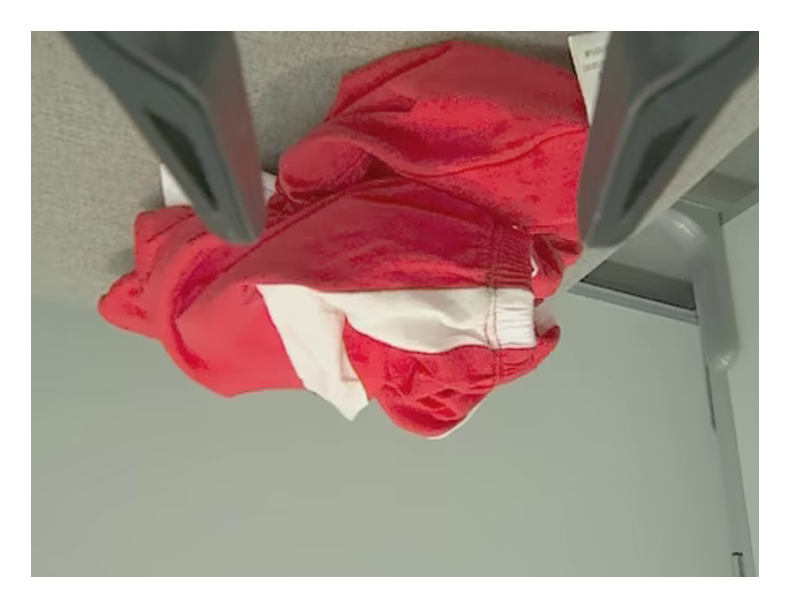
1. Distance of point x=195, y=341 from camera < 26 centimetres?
No
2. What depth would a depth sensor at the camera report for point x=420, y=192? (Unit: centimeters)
28
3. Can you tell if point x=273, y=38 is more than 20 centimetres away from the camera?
Yes
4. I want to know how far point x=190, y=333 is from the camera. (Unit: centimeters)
35
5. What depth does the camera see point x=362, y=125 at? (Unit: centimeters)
29
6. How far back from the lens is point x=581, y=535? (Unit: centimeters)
88
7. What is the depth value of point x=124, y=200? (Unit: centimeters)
39
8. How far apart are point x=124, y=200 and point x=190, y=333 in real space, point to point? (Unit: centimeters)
8
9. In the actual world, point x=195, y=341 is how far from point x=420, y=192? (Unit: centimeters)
14
